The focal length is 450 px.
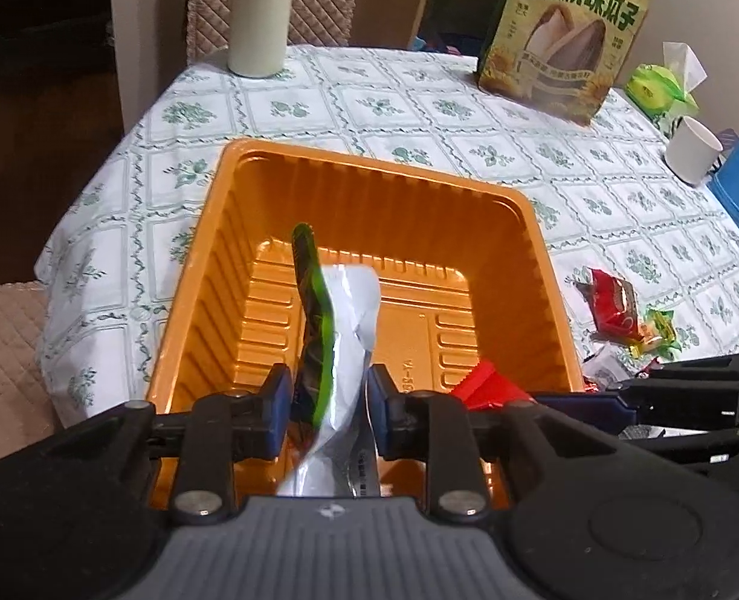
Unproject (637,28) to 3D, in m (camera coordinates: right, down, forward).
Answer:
(0.363, -0.342, 0.435)

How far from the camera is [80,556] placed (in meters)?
0.043

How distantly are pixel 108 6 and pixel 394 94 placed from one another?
8.224ft

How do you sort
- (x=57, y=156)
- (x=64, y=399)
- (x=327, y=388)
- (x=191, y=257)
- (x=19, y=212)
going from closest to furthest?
1. (x=327, y=388)
2. (x=191, y=257)
3. (x=64, y=399)
4. (x=19, y=212)
5. (x=57, y=156)

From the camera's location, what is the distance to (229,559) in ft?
0.164

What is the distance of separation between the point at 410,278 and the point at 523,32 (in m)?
0.384

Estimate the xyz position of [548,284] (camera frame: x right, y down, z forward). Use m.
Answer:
(0.110, -0.008, 0.262)

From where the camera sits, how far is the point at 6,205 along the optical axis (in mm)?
1112

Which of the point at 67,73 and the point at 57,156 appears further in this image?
the point at 67,73

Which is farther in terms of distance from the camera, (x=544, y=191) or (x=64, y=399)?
(x=544, y=191)

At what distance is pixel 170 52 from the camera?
111.1 centimetres

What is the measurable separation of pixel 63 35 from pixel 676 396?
290.2 cm

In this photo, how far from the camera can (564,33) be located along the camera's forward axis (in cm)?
45.8

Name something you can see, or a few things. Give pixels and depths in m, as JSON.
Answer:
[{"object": "white mug", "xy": [695, 147], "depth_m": 0.526}, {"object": "large orange plastic tray", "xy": [530, 268], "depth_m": 0.276}, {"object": "table", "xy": [403, 118], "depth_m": 0.454}]

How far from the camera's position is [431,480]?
71mm

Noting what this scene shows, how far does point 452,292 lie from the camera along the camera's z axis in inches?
12.83

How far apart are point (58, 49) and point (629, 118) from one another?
2559 mm

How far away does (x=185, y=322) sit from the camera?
191 mm
